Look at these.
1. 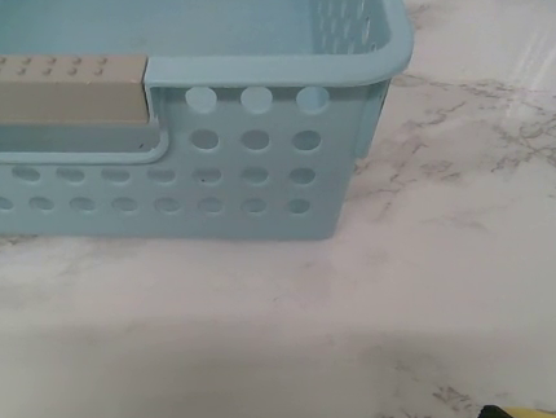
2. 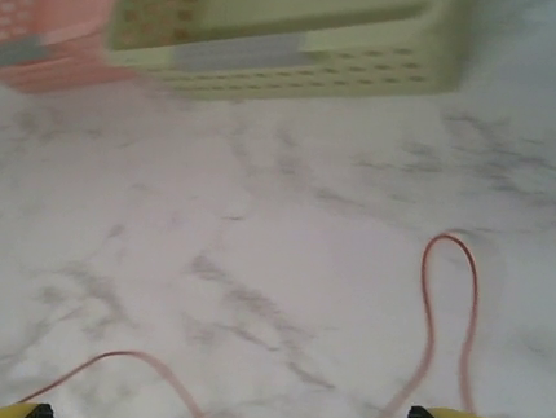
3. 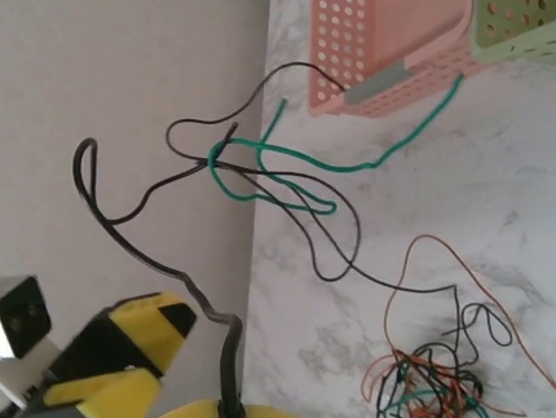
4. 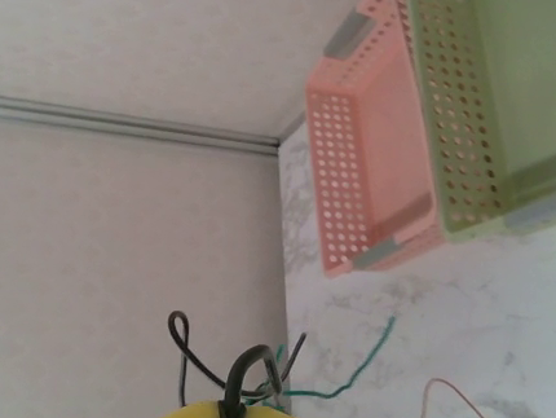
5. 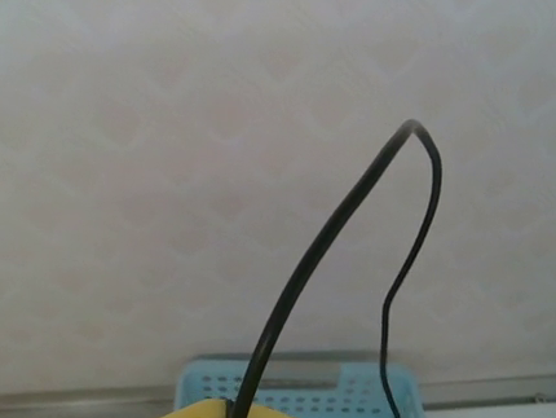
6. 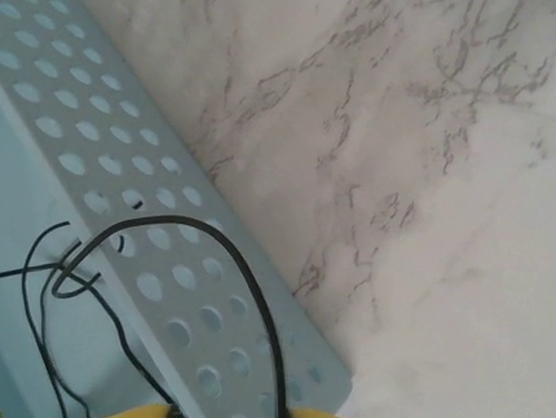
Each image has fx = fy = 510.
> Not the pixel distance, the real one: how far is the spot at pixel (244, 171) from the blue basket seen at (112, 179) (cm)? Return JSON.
{"value_cm": 6.1}
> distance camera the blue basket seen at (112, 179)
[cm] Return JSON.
{"value_cm": 15.1}
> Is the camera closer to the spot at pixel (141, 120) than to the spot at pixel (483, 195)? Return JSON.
{"value": false}
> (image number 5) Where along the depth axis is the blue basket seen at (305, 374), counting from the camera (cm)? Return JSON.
{"value_cm": 46.4}
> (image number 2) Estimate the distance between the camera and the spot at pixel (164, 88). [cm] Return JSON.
{"value_cm": 40.0}
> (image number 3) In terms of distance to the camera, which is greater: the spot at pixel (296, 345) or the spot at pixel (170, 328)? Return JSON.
{"value": "spot at pixel (296, 345)"}
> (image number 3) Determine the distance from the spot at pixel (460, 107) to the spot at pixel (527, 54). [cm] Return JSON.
{"value_cm": 11.3}
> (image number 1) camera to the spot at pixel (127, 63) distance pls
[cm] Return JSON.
{"value_cm": 12.0}
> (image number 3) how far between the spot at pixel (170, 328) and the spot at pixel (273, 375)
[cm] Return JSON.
{"value_cm": 40.9}
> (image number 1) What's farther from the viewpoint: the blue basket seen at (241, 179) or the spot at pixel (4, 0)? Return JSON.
{"value": "spot at pixel (4, 0)"}
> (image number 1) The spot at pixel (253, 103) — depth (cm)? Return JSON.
{"value_cm": 13.4}
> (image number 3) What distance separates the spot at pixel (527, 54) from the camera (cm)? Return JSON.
{"value_cm": 36.0}
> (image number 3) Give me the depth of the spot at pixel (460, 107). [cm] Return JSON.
{"value_cm": 47.3}
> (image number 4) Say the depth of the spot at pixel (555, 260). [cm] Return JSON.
{"value_cm": 44.7}
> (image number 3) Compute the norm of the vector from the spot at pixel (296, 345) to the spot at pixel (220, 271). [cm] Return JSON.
{"value_cm": 23.5}
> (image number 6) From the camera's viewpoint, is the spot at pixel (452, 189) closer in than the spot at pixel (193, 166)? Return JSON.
{"value": true}
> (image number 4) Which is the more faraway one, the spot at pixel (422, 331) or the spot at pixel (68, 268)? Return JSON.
{"value": "spot at pixel (68, 268)"}
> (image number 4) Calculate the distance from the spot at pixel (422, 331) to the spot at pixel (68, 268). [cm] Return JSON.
{"value_cm": 57.2}
